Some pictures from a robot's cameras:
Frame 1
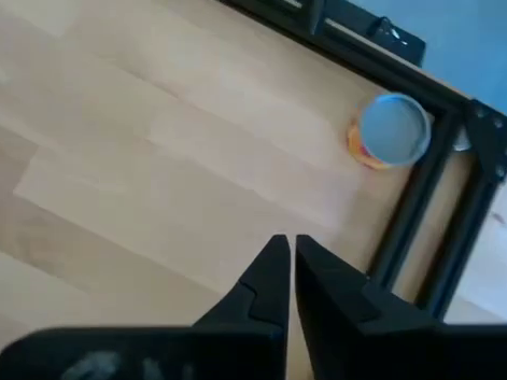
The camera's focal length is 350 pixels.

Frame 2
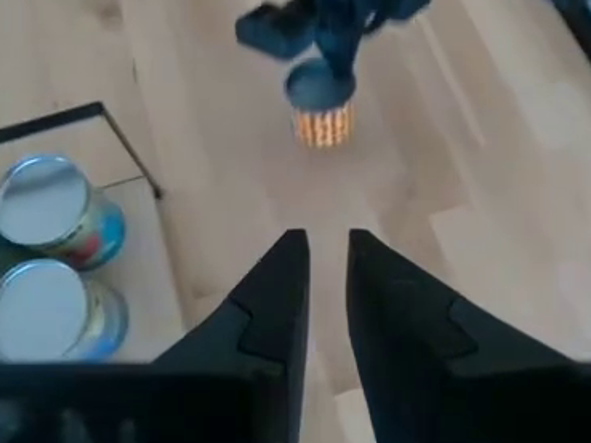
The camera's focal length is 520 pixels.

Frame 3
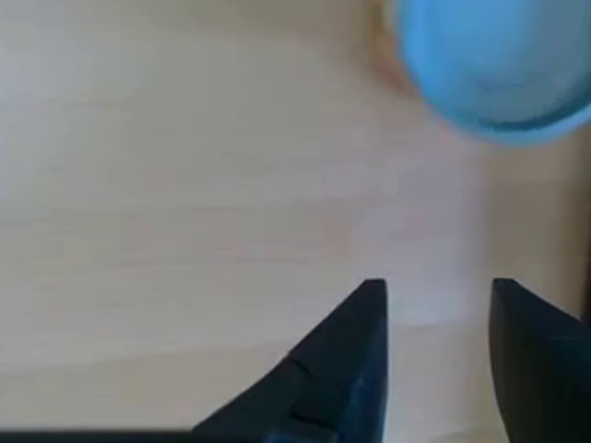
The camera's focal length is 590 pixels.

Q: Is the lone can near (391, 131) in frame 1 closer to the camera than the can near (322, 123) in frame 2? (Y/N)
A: Y.
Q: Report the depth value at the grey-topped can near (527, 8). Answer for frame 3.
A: 5 in.
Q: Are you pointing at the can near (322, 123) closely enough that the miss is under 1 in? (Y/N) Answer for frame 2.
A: N.
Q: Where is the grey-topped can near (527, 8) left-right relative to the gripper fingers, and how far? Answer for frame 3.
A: 1 in to the right.
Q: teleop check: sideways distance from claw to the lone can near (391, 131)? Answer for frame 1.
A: 4 in to the right.
